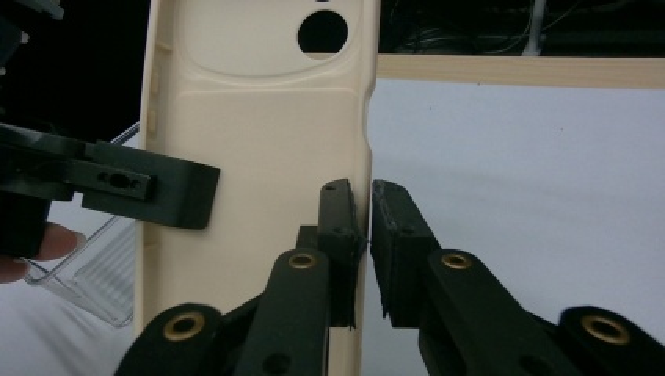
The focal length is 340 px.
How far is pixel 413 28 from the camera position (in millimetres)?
1861

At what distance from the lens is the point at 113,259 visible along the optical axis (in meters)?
0.299

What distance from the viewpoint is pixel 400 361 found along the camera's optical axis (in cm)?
18.9

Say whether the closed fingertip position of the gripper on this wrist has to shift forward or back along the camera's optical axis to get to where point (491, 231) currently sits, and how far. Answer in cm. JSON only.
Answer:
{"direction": "forward", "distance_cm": 11.8}

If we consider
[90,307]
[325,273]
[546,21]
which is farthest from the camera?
[546,21]

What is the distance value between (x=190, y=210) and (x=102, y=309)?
233mm

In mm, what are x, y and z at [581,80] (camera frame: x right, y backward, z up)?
(257, -348, 110)

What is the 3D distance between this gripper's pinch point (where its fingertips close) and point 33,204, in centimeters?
12.6

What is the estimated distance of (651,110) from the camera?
0.268 metres

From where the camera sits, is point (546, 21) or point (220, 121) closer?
point (220, 121)

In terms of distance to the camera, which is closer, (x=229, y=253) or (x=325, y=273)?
(x=325, y=273)

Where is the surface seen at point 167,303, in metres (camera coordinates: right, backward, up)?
(-0.055, -0.112, -0.038)

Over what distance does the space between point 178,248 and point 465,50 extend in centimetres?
180.0

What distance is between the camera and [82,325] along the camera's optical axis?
10.21 inches

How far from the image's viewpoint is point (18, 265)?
13.7cm

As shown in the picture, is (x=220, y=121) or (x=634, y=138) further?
(x=634, y=138)

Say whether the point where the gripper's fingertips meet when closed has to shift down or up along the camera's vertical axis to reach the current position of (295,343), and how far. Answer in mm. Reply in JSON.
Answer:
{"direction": "down", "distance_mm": 16}

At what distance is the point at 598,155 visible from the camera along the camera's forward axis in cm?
25.1

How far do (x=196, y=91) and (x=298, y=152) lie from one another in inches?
1.63

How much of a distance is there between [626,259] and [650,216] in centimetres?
3.7

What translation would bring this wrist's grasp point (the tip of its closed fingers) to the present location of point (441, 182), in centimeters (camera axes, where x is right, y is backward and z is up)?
(7.9, -15.9, 1.0)

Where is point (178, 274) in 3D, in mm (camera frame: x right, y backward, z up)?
(-50, -110, -28)

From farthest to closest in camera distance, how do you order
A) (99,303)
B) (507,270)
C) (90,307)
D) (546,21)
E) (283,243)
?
(546,21) → (99,303) → (90,307) → (507,270) → (283,243)

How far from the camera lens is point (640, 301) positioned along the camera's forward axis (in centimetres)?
18.0

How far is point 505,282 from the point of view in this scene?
0.204 meters

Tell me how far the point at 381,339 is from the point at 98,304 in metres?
0.223

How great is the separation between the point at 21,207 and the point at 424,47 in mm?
1872
